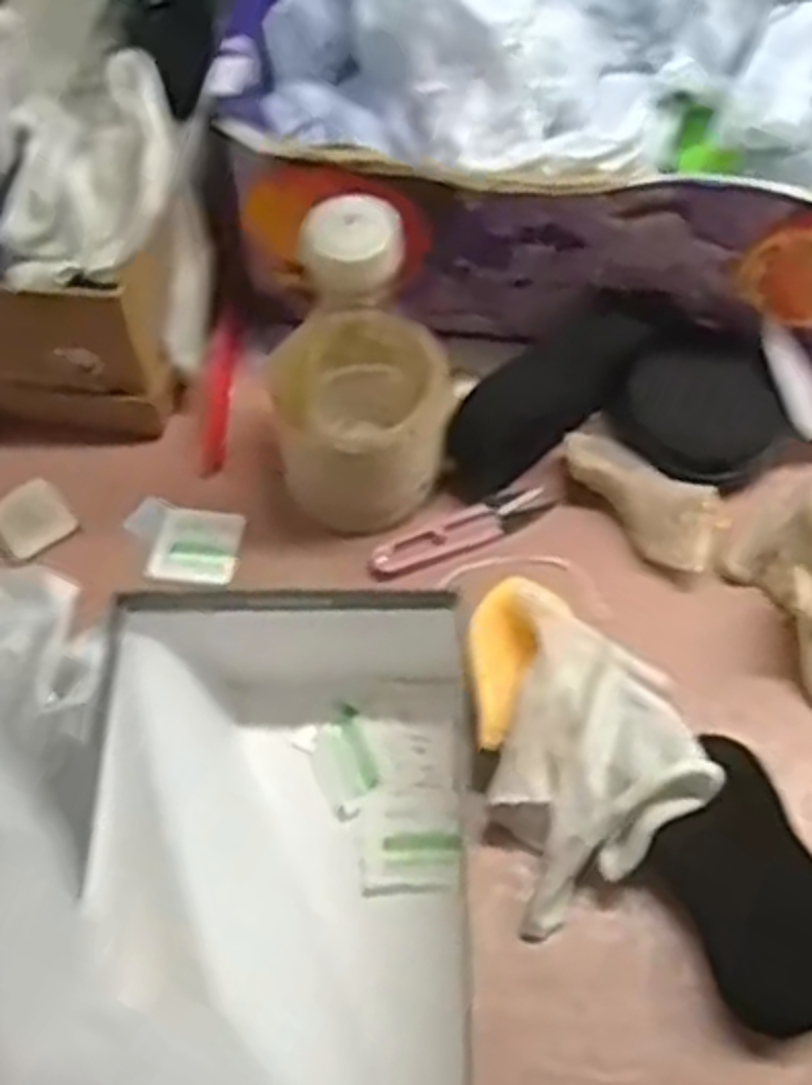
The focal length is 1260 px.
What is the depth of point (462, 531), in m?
0.664
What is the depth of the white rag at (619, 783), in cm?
58.0
